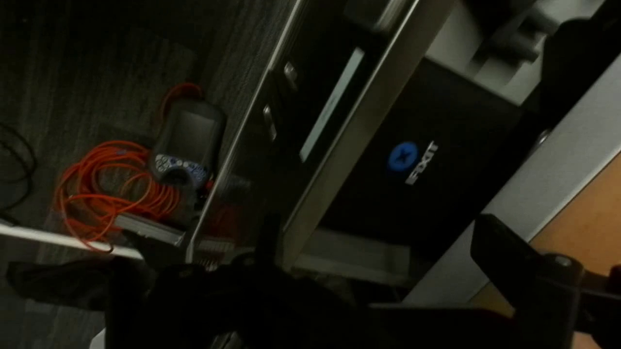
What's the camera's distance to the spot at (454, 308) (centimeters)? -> roughly 10 centimeters
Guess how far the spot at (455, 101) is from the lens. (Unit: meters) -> roughly 0.22 meters
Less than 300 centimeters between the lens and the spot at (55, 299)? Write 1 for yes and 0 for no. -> 1
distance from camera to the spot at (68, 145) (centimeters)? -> roughly 102 centimeters
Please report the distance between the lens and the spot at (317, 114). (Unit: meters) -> roughly 0.20 meters
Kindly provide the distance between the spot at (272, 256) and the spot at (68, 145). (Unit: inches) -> roughly 45 inches
